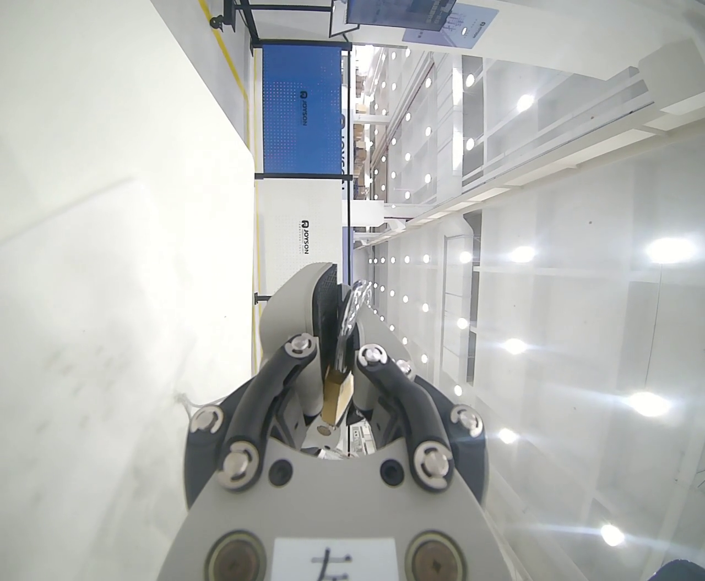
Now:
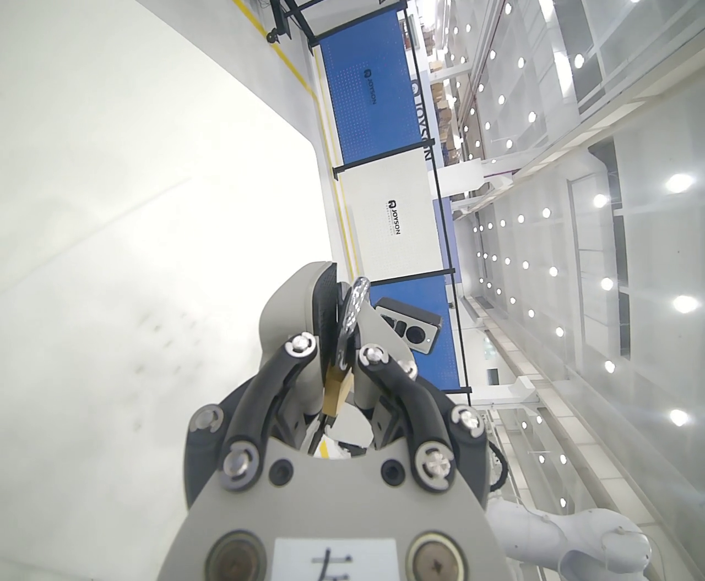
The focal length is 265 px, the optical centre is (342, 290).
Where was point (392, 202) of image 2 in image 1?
[305, 222]
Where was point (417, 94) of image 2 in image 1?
[343, 129]
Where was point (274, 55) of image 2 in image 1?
[213, 42]
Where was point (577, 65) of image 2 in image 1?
[468, 147]
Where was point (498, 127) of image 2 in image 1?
[401, 179]
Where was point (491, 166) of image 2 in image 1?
[391, 210]
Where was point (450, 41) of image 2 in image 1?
[377, 92]
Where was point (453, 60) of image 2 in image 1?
[376, 109]
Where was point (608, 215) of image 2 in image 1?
[469, 269]
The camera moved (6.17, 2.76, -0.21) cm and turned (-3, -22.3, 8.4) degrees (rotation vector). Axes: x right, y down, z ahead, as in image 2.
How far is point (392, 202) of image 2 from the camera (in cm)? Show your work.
Match in image 1: (305, 222)
Lens distortion: small
Corrected for the turn = (305, 222) rotated by (3, 22.3, -8.4) degrees = (399, 204)
Disparity in x = 399 - 392 = 7 px, too small to triangulate
Depth: about 286.5 cm
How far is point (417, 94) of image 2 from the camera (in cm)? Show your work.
Match in image 1: (343, 129)
Lens distortion: small
Corrected for the turn = (343, 129) rotated by (3, 22.3, -8.4) degrees = (425, 92)
Disparity in x = 425 - 417 = 8 px, too small to triangulate
Depth: about 255.0 cm
